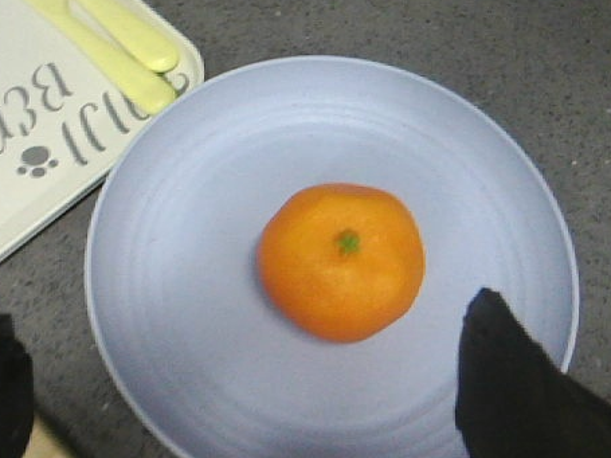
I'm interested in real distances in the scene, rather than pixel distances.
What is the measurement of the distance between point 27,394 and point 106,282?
202mm

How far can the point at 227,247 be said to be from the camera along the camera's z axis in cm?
33.3

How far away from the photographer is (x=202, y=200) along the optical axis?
33.7 cm

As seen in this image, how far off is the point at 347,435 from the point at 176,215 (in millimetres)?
134

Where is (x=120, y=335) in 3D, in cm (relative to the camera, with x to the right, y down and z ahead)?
(-8.3, 4.7, 29.0)

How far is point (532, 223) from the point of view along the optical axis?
328mm

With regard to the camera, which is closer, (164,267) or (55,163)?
(164,267)

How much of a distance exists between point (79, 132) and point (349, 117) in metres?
0.147

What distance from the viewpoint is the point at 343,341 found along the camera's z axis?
0.944 ft

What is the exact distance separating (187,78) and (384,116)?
111mm

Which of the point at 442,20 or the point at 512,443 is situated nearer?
the point at 512,443

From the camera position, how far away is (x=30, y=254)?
1.061 ft

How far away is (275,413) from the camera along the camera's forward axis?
0.303 meters

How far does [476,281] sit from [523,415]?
9.72 inches

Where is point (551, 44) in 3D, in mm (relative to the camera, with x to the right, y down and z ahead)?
(143, -108, 398)

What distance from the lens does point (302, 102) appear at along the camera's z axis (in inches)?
13.93

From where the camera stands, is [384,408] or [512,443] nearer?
[512,443]

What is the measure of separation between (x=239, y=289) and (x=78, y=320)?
79mm

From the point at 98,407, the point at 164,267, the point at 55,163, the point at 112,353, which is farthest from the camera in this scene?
the point at 55,163

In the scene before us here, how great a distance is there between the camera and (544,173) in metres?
0.363

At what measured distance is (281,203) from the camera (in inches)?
13.56

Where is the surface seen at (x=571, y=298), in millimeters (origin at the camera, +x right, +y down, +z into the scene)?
(118, 31, 303)

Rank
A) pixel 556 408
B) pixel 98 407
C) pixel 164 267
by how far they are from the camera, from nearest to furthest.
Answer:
pixel 556 408, pixel 98 407, pixel 164 267
